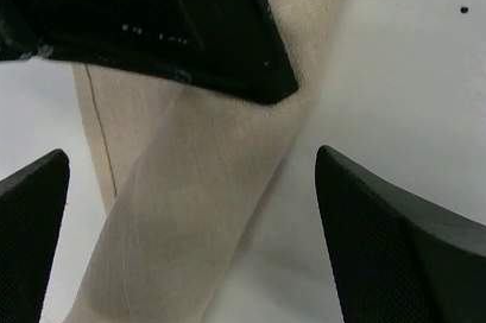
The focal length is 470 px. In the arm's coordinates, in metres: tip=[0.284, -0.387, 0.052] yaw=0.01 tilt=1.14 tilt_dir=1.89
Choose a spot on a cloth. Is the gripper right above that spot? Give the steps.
Cloth: pixel (188, 158)
Going straight down, the gripper lands at: (200, 159)
Error right in the picture ≈ -0.004 m
Error up in the picture ≈ 0.001 m
Picture right, in the arm's axes = (cos(yaw), sin(yaw)) = (cos(0.01), sin(0.01)) = (1.000, 0.010)
Picture up, in the arm's axes = (-sin(yaw), cos(yaw)) = (-0.010, 1.000)
Move = error right × picture right + error up × picture up = -0.004 × (1.000, 0.010) + 0.001 × (-0.010, 1.000) = (-0.004, 0.001) m
Goal = tip + move = (0.284, -0.387) + (-0.004, 0.001) = (0.280, -0.386) m
Distance to move = √((-0.004)² + 0.001²) = 0.004 m
Lined up (within 0.02 m)? 0.004 < 0.02, so yes
